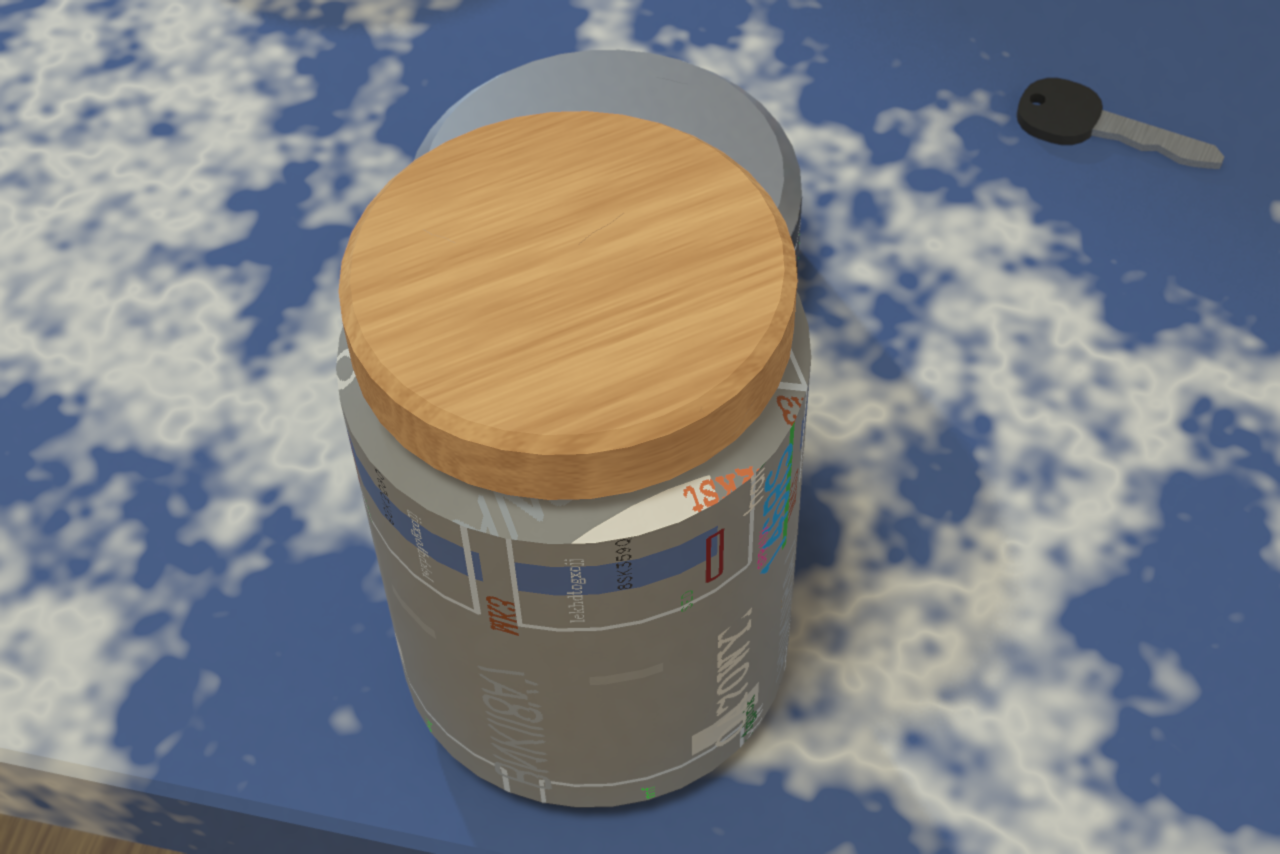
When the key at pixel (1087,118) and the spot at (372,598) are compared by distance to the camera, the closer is the spot at (372,598).
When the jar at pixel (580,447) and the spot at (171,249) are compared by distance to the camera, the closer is the jar at pixel (580,447).
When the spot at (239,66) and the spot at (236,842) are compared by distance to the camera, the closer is the spot at (236,842).
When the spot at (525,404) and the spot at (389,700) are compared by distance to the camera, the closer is the spot at (525,404).
